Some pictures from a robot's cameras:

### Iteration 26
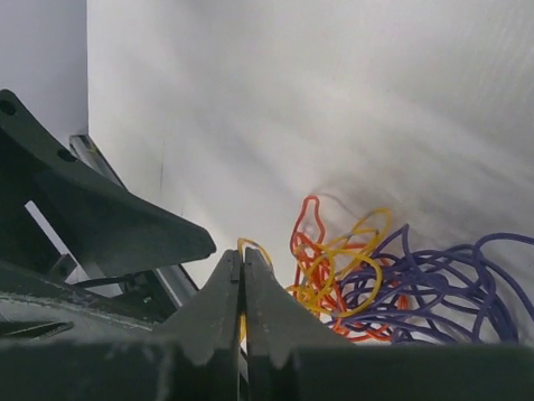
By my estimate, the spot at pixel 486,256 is 15.2 centimetres from the camera.
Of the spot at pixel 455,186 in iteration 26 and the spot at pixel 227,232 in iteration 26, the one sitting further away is the spot at pixel 227,232 in iteration 26.
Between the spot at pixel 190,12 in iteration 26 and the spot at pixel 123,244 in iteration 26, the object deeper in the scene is the spot at pixel 190,12 in iteration 26.

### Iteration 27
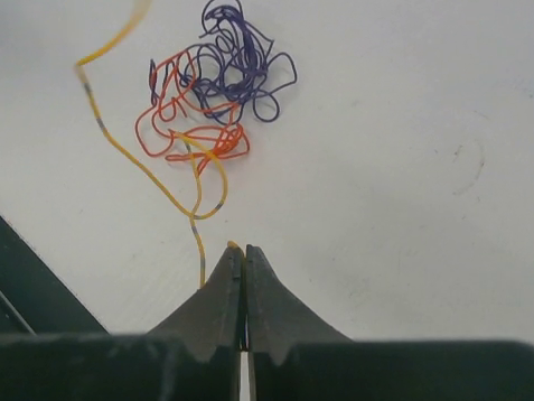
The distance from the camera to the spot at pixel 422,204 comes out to 27.9 centimetres.

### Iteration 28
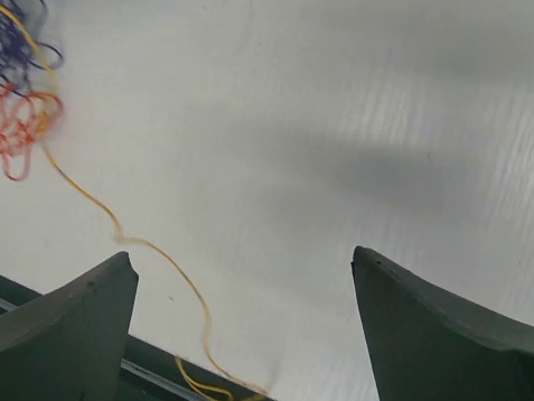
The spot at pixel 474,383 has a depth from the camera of 7.2 centimetres.
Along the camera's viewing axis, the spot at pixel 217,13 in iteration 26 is 25.8 centimetres out.
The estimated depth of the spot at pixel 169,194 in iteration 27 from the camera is 30.4 centimetres.

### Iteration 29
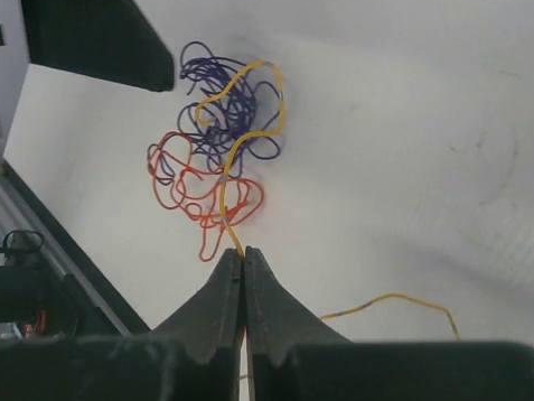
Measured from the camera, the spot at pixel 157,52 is 15.8 centimetres away.
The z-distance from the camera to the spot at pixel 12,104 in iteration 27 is 36.3 centimetres.
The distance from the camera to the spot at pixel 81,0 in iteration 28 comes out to 27.7 centimetres.
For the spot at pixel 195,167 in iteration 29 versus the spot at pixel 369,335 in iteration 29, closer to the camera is the spot at pixel 369,335 in iteration 29.
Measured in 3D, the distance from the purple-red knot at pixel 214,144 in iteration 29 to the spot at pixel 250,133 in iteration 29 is 4.2 centimetres.
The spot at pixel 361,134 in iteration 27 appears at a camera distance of 30.7 centimetres.
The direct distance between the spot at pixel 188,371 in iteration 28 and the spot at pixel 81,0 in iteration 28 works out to 25.7 centimetres.
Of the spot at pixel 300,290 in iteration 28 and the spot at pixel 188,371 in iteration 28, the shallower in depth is the spot at pixel 300,290 in iteration 28.
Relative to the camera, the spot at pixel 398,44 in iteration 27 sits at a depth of 33.9 centimetres.
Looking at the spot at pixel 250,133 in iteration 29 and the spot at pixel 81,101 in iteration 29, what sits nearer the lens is the spot at pixel 250,133 in iteration 29.
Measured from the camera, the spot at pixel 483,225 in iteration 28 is 21.4 centimetres away.
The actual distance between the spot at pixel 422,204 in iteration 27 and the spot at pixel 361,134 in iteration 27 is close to 6.5 centimetres.
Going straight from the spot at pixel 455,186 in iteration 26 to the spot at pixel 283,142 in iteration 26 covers 9.6 centimetres.
